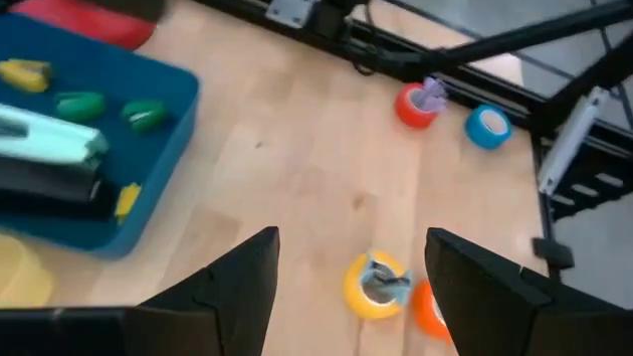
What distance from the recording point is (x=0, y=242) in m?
0.219

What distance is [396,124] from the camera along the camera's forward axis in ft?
1.461

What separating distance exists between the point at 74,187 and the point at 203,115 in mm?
153

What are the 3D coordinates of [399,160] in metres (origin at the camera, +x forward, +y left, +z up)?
(0.417, -0.106, 0.023)

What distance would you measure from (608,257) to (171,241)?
1.762 meters

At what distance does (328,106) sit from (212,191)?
18.8cm

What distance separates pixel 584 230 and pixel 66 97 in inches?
71.18

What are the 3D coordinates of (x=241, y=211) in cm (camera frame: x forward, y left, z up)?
(33.5, 7.7, -3.5)

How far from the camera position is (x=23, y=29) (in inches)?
12.26

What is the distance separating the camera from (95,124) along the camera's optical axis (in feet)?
1.108

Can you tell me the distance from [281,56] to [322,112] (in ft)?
0.339

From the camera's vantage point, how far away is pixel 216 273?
0.072 meters

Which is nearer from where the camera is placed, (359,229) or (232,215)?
(232,215)

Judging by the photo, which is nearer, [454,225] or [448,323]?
[448,323]

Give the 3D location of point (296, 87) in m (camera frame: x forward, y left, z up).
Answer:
(0.431, 0.026, 0.119)

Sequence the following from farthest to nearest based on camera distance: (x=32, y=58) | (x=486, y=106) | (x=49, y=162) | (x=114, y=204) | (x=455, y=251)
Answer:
1. (x=486, y=106)
2. (x=32, y=58)
3. (x=114, y=204)
4. (x=49, y=162)
5. (x=455, y=251)

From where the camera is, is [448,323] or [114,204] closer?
[448,323]

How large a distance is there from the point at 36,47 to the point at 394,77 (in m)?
0.427

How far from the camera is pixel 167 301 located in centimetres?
6.0

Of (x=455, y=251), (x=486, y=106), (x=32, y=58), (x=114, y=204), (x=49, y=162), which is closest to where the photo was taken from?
(x=455, y=251)

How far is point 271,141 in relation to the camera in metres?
0.383

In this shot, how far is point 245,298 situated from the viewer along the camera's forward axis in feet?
0.238

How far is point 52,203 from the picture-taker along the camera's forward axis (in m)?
0.261
